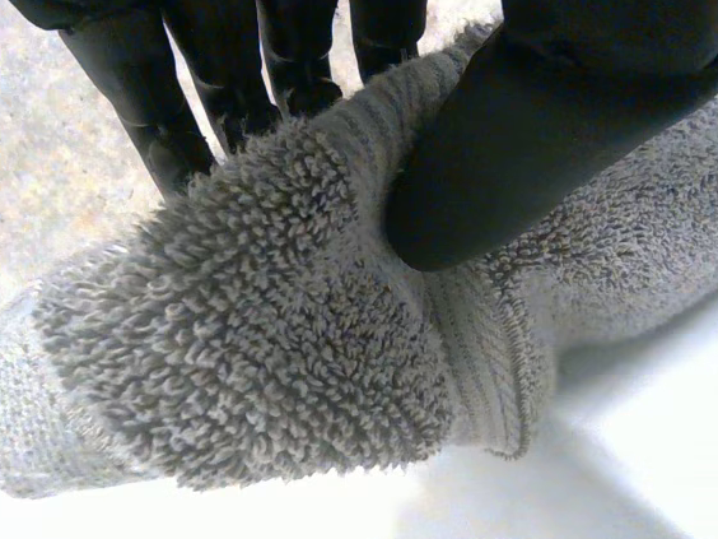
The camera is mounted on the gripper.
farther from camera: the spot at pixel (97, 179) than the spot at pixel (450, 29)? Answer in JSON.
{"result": false}
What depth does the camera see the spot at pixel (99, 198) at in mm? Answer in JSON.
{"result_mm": 594}
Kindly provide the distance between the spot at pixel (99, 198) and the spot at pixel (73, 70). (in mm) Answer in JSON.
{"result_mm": 141}
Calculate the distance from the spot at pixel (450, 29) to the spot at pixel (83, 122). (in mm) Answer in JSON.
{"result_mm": 503}
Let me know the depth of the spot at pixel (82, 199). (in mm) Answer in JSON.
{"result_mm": 587}
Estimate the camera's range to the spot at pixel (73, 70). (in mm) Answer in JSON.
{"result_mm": 560}
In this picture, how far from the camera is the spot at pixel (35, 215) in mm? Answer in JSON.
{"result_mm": 572}
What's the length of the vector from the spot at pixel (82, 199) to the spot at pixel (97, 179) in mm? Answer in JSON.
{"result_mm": 30}
